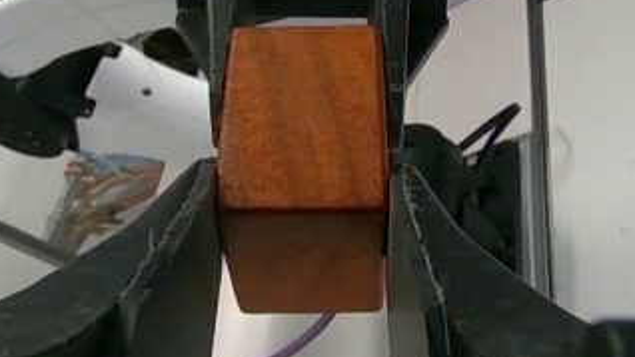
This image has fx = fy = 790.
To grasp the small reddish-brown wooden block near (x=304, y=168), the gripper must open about 0.029 m.
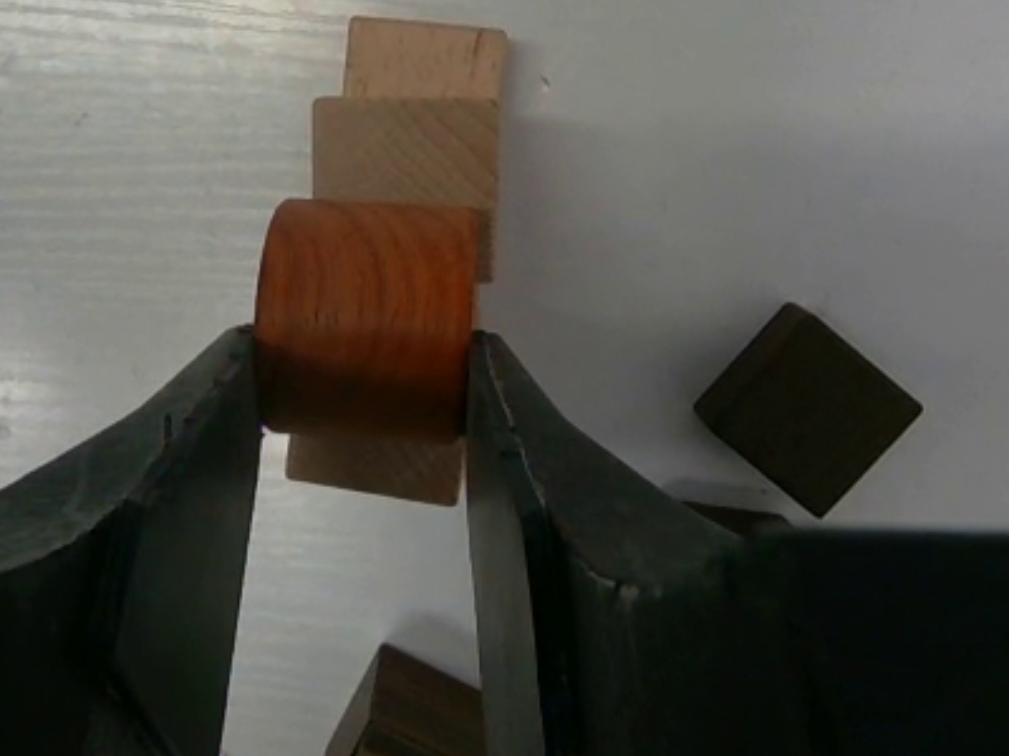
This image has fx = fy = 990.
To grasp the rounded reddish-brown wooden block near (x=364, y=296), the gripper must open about 0.031 m.
